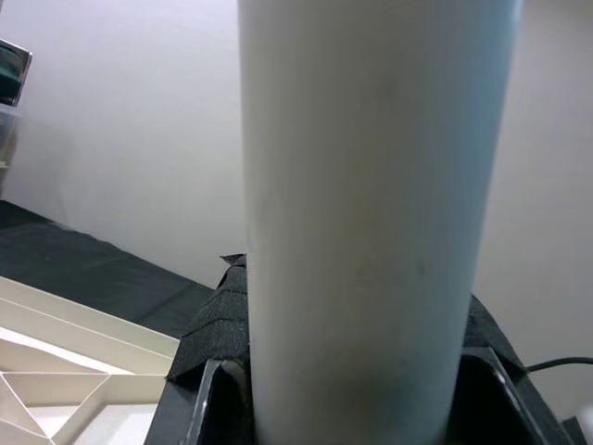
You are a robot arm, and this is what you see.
- What is the distance between the camera and point column 553, row 146 (inches)?
= 32.4
- What is the distance between the camera and point column 432, row 120 (inches)?
= 2.0
- What is the distance between the camera and point column 110, row 27 (inches)?
= 35.4
- What is the distance between the camera and point column 107, row 37 (inches)?
= 35.4
- What is the distance between the camera and point column 110, row 35 (inches)?
= 35.4
